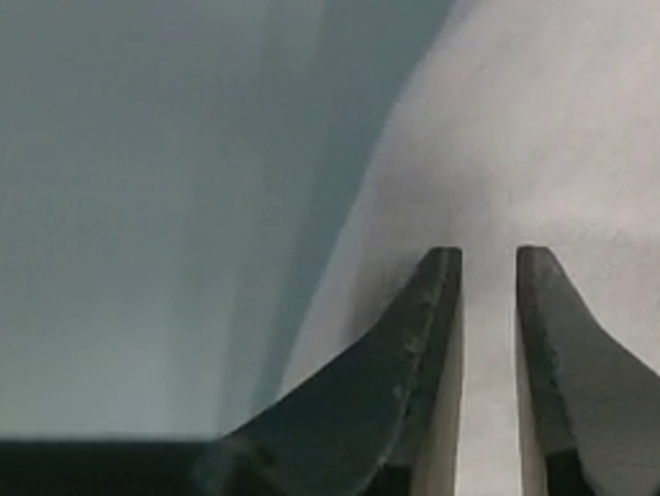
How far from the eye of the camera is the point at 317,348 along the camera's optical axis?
0.539 feet

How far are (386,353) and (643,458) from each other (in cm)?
3.4

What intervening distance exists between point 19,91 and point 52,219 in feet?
0.061

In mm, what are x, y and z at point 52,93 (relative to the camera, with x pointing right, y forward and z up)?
(-37, 142, 21)

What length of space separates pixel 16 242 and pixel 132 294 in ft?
0.057

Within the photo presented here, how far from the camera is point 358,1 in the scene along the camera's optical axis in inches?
5.82

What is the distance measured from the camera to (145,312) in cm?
15.5

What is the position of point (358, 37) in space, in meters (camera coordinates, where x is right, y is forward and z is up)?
(0.004, 0.149, 0.032)

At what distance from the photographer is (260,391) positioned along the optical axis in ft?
0.539

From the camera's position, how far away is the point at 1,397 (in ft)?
0.506

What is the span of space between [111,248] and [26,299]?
13mm

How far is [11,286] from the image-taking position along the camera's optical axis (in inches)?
5.88

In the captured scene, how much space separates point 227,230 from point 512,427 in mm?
57

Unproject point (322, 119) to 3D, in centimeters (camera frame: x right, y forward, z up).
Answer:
(-0.1, 15.2, 2.0)

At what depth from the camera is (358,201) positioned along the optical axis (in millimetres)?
157

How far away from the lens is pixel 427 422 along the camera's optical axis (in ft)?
0.286

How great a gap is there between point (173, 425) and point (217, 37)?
0.060 meters

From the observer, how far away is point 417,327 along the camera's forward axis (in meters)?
0.110
